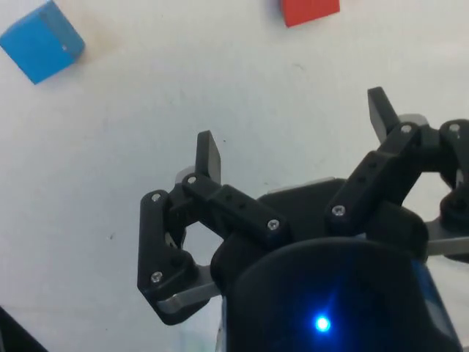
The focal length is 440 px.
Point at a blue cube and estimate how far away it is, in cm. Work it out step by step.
Position in the image: (42, 40)
Endpoints: (17, 63), (70, 23)
Size in pixels = sqrt((70 - 17)^2 + (63 - 23)^2) = 66 px
Physical size ≈ 6.5 cm
Distance = focal length * physical size / size in pixels = 440 * 6.5 / 66 = 43.3 cm
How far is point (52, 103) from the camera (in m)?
0.495
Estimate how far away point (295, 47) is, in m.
0.472
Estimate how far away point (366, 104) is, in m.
0.518
